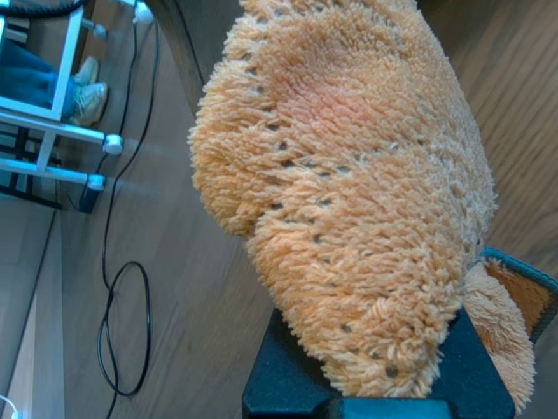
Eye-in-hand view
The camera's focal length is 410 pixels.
Question: Under 50 centimetres from the camera, the point at column 191, row 262?
Answer: No.

Question: Looking at this photo, what's the depth of the point at column 547, row 379? Measure in cm. Round it. Write numbers in words.
Answer: Twenty-one centimetres.

Question: What is the depth value of the point at column 183, row 339? Measure in cm. Round it. Write numbers in words.
Answer: Sixty-two centimetres.

Question: Work out how far the point at column 79, row 272 is from the camera's viewpoint. Measure in cm. Round it. Write numbers in words.
Answer: One hundred thirty-six centimetres.

Question: Of the point at column 221, row 294 and the point at column 6, row 109, which sits deeper in the scene?
Answer: The point at column 6, row 109.

Question: Is the point at column 144, row 46 in excess of 150 centimetres from the lens?
Answer: No.

Question: I need the actual distance from the point at column 547, row 379 to the point at column 79, row 272, not the on-screen one. Measure in cm. Round it. Write numbers in words.
Answer: One hundred thirty-eight centimetres.

